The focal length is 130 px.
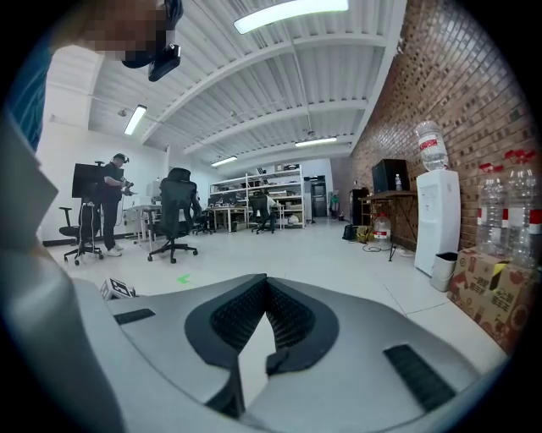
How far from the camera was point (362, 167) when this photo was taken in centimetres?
295.8

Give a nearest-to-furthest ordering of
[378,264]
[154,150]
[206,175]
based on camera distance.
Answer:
[378,264] < [154,150] < [206,175]

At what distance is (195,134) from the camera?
324.9 centimetres

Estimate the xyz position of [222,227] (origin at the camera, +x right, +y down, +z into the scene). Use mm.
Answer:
(-1750, 725, 4837)

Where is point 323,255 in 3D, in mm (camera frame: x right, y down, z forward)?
(726, 592, 1496)

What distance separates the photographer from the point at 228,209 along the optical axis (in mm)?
3778

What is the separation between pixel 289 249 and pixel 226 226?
3610mm

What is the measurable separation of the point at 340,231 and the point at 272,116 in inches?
132.96

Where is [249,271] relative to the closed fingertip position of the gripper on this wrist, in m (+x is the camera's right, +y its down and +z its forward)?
(-0.164, 0.549, 1.062)

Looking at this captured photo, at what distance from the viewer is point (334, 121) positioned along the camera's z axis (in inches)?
113.66

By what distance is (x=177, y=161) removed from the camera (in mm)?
3771

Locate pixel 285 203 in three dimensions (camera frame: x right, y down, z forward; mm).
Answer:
(645, -210, 4321)

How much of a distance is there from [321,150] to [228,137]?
3208mm

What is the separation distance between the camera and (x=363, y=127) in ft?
7.719

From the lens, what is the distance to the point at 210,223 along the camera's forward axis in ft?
14.572

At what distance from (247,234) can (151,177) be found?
138.56 inches

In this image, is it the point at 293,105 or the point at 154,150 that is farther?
the point at 154,150

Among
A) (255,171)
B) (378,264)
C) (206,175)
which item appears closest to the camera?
(378,264)

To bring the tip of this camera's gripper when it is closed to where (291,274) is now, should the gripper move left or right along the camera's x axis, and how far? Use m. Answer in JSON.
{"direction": "right", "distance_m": 0.232}

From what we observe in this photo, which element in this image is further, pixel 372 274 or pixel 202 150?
pixel 202 150

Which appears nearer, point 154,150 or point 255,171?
point 154,150

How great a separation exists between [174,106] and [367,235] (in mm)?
4472

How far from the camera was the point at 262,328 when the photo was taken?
493 millimetres

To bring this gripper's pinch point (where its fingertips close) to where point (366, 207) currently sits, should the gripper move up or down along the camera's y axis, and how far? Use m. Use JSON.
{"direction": "up", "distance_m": 0.096}

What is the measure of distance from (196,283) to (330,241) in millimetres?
2189

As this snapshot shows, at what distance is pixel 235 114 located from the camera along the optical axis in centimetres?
262.2

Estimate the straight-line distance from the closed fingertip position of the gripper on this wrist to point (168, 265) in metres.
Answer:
1.619
